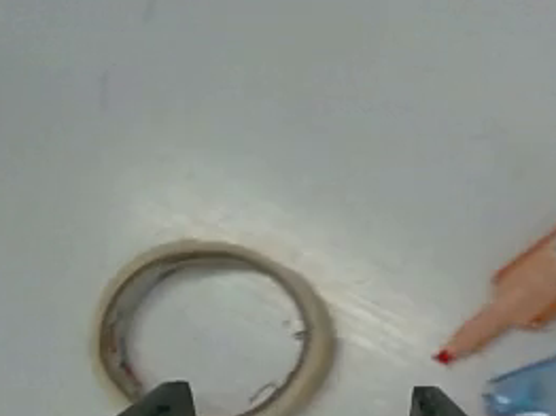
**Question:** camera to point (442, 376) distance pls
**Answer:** 0.32 metres

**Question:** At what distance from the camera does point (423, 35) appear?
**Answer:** 0.36 metres

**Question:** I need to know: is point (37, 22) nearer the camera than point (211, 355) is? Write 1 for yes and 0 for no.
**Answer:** 0

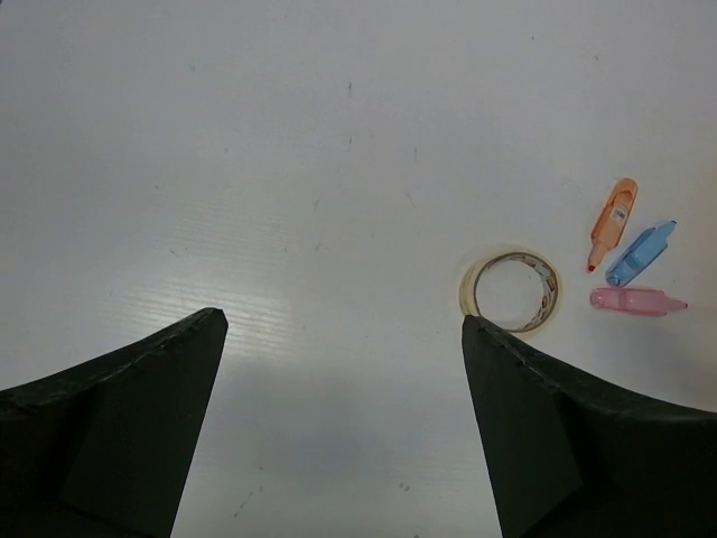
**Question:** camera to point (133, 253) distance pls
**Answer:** 0.35 metres

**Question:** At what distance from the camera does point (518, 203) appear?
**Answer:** 0.43 metres

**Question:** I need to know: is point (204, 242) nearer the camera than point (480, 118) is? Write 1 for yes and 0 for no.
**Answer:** 1

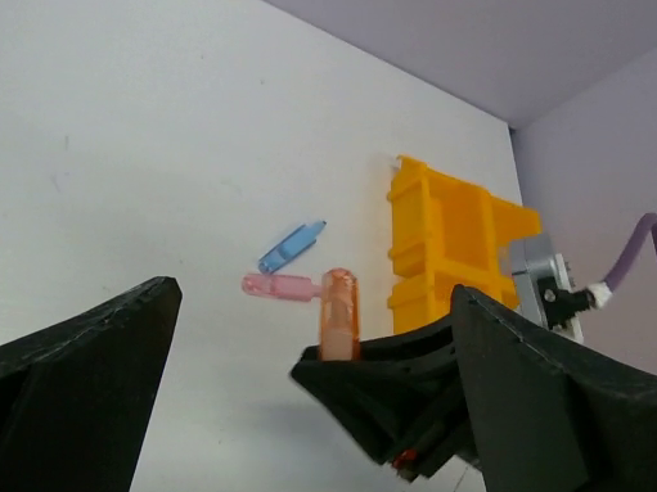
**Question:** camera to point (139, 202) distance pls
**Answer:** 0.51 metres

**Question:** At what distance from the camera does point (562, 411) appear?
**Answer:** 0.08 metres

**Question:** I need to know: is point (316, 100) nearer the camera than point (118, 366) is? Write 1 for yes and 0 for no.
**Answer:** 0

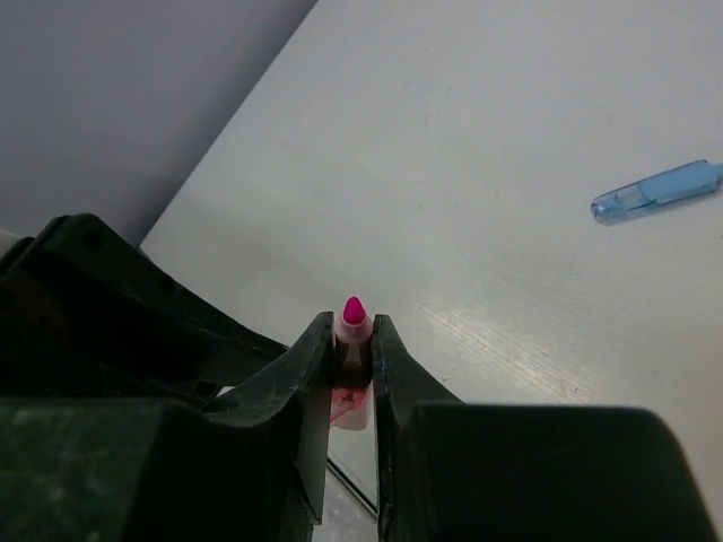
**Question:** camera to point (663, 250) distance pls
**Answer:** 0.32 metres

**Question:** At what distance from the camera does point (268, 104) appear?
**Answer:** 0.68 metres

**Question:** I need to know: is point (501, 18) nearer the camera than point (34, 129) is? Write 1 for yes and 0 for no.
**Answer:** 1

